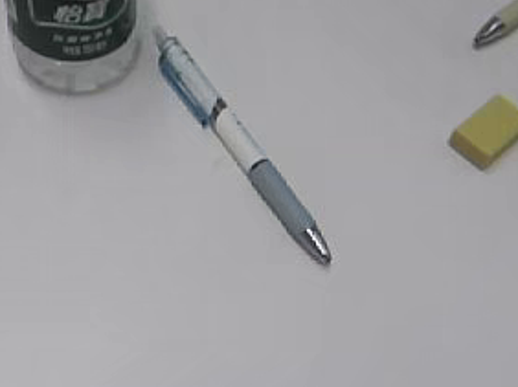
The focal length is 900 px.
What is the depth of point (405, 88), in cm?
43.9
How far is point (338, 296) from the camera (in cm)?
38.3
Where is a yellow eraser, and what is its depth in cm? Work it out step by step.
Location: (498, 121)
Endpoints: (463, 156), (517, 106)
Apparent size = √((517 − 463)² + (156 − 106)²) = 74 px
Physical size ≈ 3.5 cm
Distance from the camera = focal length × physical size / apparent size = 900 × 3.5 / 74 = 42.6 cm
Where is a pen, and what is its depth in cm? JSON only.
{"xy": [180, 70], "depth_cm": 42.5}
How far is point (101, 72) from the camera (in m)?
0.404
